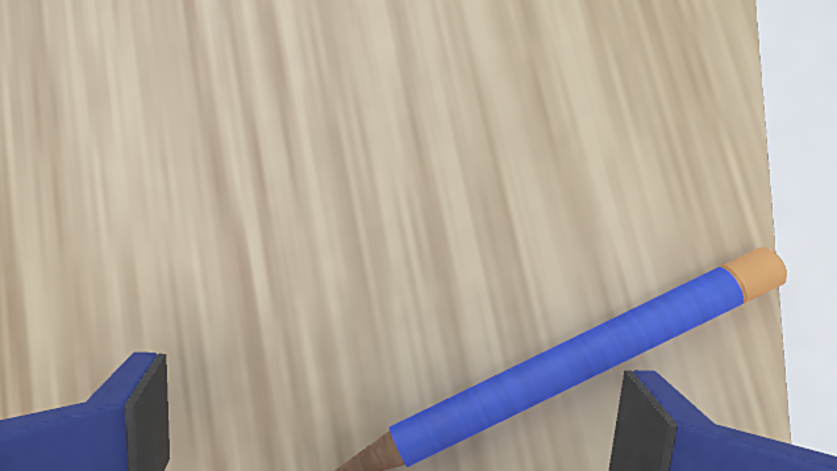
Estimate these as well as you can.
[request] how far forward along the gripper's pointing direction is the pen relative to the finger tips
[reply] 3.0 centimetres.
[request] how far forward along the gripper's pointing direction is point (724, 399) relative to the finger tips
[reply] 3.2 centimetres.
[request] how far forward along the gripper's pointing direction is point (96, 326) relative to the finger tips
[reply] 5.5 centimetres.
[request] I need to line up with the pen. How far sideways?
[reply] Right: 4.3 centimetres.
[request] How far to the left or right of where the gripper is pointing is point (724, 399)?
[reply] Right: 8.4 centimetres.
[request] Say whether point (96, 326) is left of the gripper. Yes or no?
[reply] Yes.
